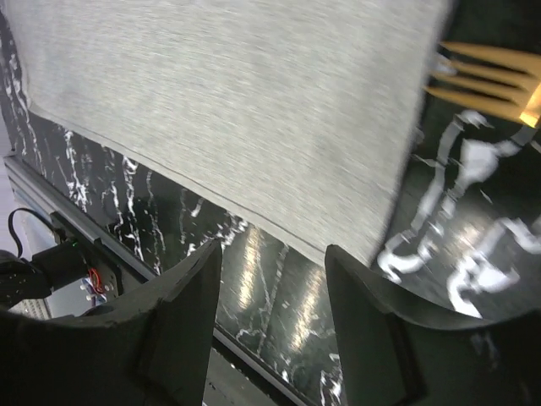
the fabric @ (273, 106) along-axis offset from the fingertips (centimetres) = 10.6
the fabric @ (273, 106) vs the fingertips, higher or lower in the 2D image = higher
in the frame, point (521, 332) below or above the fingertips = below
